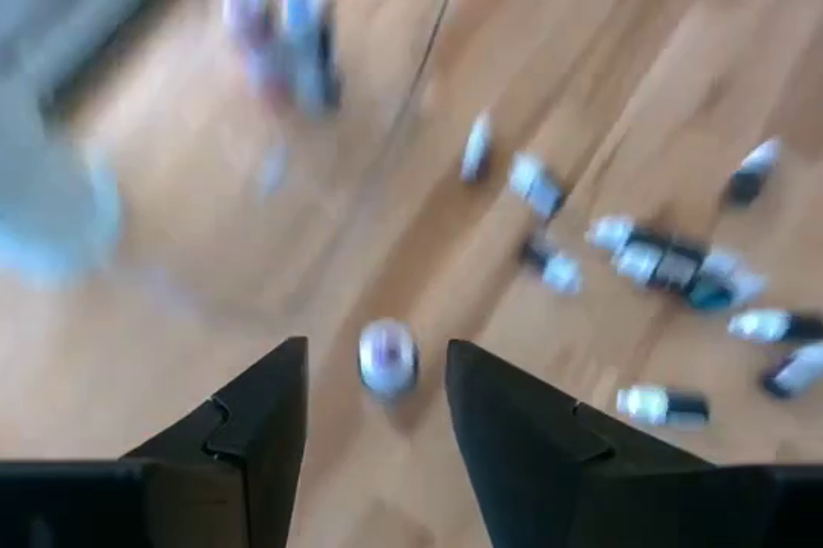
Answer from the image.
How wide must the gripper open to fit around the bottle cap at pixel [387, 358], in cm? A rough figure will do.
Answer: 4
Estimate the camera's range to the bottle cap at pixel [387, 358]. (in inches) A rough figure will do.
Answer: 14
